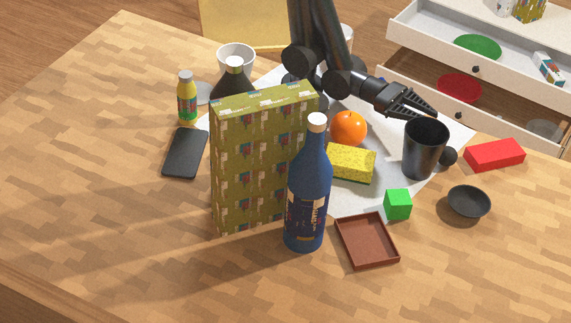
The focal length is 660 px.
Query: The bottle at column 186, row 99 is how far from the camera?
Result: 140 centimeters.
Query: Which one is deeper in the image, the surface at column 355, row 272 or the surface at column 444, row 111?
Result: The surface at column 444, row 111.
Query: Estimate how far from the lens the cup at column 420, row 155 is.
Result: 131 centimeters.
Query: Is it the surface at column 314, row 202 or the phone at column 185, row 153 that's farther from the camera?
Result: The phone at column 185, row 153.
